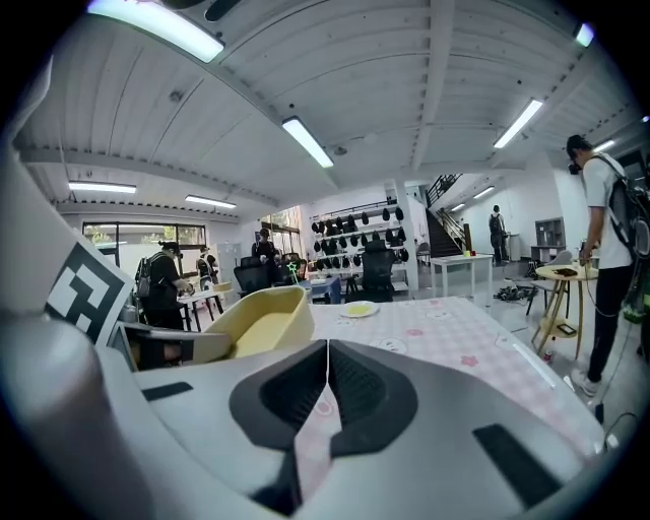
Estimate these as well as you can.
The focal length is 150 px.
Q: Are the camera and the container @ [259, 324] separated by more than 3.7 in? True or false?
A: true
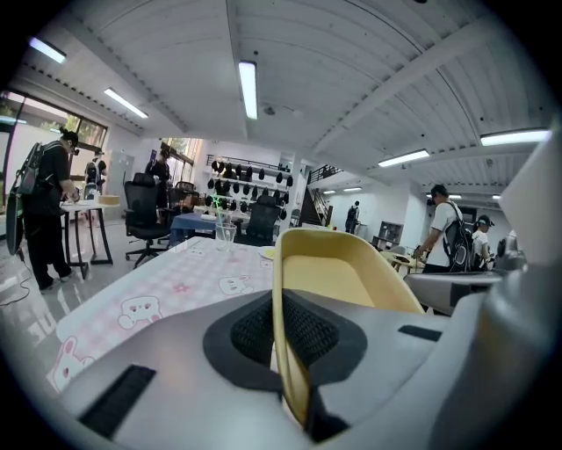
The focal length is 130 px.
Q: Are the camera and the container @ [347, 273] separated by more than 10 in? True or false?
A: false
